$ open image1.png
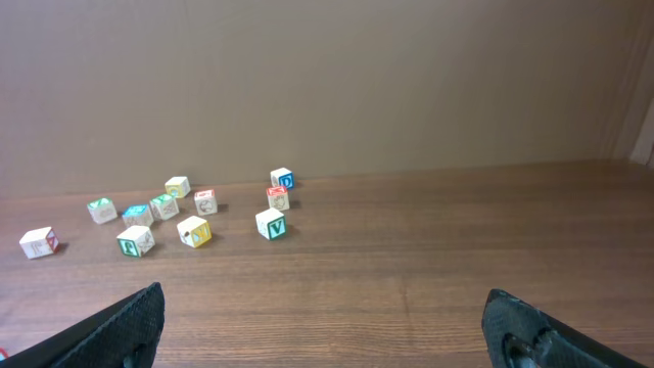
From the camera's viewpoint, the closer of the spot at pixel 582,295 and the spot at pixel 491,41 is the spot at pixel 582,295.
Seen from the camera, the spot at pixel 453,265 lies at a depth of 37.7 cm.
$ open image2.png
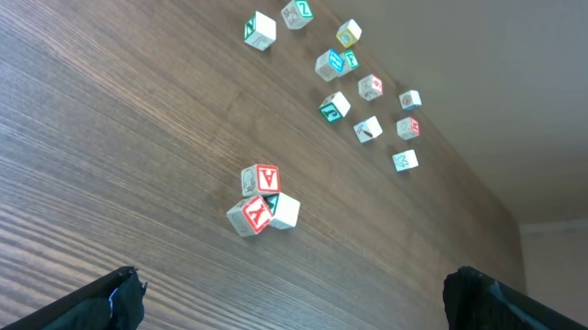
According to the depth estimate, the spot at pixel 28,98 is 25.0 cm from the camera.
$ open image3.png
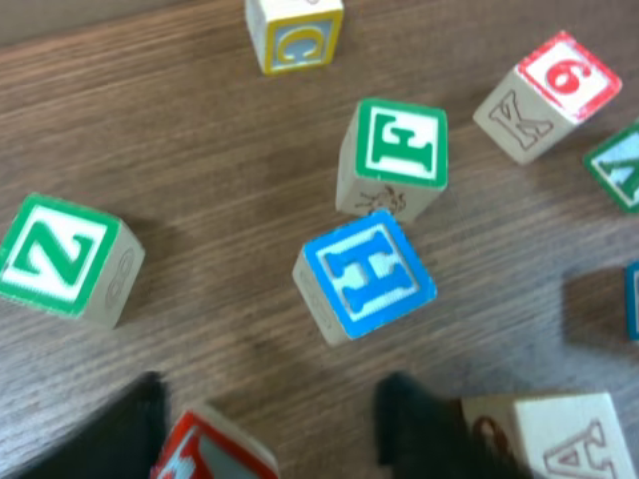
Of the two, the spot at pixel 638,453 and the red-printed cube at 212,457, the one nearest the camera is the red-printed cube at 212,457.
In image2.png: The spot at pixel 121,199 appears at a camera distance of 27.3 cm.
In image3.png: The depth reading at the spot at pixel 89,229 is 11.6 cm.
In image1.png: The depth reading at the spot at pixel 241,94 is 56.3 cm.
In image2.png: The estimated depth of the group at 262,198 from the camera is 32.9 cm.
